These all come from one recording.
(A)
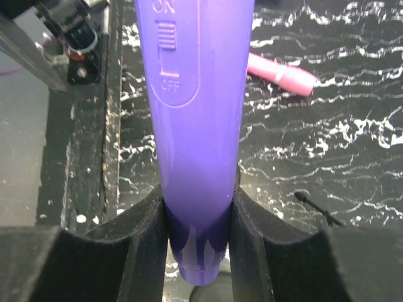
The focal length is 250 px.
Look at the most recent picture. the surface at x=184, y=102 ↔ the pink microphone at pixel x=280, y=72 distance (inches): 17.3
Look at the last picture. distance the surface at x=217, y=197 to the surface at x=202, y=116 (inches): 1.5
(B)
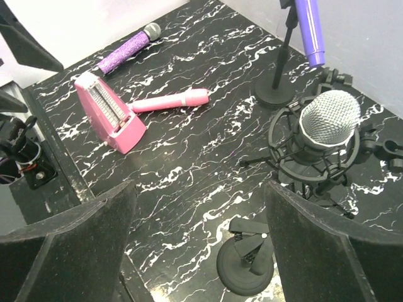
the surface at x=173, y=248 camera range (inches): 20.0
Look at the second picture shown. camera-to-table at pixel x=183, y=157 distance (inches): 23.8
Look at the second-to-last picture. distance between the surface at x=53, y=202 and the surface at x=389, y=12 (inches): 30.9
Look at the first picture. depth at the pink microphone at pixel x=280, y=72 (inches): 18.1
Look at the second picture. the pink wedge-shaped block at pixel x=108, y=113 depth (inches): 21.2
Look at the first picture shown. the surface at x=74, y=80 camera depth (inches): 20.6
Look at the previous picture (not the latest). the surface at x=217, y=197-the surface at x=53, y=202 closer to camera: surface at x=217, y=197
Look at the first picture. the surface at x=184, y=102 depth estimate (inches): 2.8
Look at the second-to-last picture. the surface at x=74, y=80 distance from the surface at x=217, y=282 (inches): 19.2
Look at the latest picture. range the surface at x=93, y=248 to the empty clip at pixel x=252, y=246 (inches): 6.0
